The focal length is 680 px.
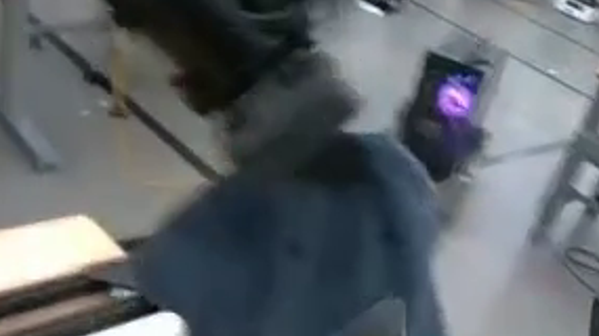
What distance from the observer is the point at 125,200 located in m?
2.435

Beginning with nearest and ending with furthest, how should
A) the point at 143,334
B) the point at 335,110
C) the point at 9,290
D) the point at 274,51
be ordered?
the point at 335,110
the point at 274,51
the point at 143,334
the point at 9,290

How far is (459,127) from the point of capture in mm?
2618

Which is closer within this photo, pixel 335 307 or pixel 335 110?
pixel 335 110

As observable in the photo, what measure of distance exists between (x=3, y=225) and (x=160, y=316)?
176.9 cm

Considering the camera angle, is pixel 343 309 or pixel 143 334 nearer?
pixel 343 309

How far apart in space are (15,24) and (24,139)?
405 millimetres

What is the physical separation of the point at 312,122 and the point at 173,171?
2451mm

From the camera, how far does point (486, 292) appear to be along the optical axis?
2408mm

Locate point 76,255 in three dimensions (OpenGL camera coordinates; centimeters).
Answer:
(-23.8, -9.8, -79.9)

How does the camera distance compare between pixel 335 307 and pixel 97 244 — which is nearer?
pixel 335 307

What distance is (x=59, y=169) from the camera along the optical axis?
2508mm

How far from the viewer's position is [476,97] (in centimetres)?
260.0

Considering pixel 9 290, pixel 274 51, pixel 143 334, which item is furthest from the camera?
pixel 9 290

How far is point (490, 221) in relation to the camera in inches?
114.67

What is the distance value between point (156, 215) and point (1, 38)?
85.2 cm

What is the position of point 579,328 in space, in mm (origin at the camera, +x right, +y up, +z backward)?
(1026, -592, -2335)

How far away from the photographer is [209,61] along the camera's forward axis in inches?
11.95

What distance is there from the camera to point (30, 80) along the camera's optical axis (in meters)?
3.014

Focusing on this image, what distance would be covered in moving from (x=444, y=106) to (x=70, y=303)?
2.063m

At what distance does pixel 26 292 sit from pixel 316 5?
20.71 inches

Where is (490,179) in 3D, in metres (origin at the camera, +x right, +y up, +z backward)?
(0.956, -0.056, -3.286)

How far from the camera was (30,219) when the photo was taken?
222.5 centimetres
